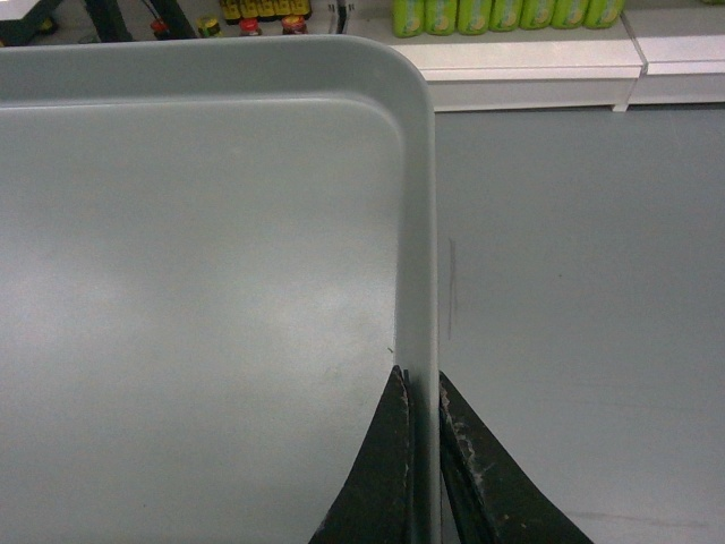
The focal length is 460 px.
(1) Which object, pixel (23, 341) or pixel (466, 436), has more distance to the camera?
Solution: Pixel (23, 341).
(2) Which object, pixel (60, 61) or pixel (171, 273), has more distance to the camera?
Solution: Pixel (60, 61).
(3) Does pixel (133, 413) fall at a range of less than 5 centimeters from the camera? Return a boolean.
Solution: False
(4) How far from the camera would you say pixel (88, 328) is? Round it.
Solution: ~12 centimeters.
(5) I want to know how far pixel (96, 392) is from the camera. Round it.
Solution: ~11 centimeters.
